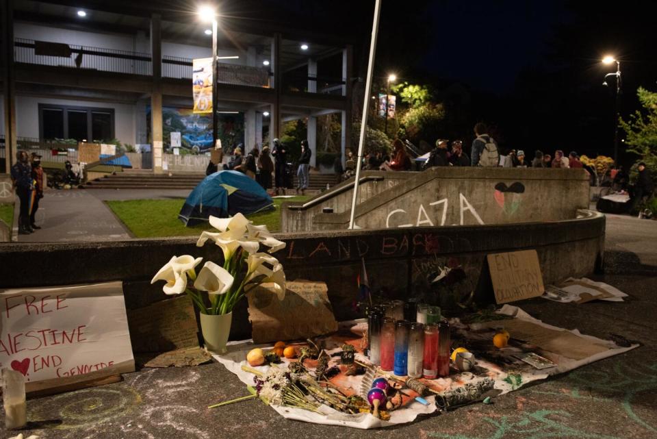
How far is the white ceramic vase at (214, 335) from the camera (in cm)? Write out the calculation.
Opposite edges: (217, 314), (217, 354)
Real size: about 32.9 cm
Size in pixels = 354 - 314 = 40 px
Focal length: about 540 px
Distance = focal length * real size / size in pixels = 540 * 32.9 / 40 = 444.1 cm
